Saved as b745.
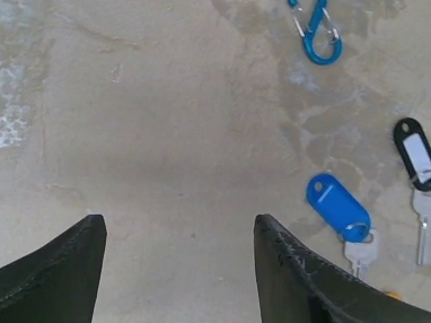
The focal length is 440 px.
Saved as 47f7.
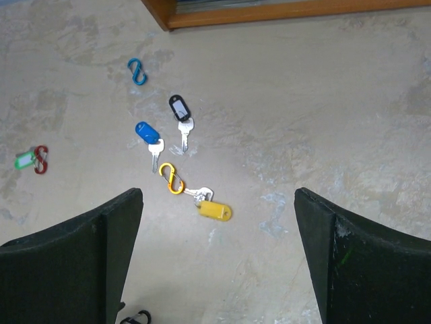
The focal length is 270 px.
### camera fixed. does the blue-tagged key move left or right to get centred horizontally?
right

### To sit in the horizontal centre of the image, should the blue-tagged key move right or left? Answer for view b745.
left

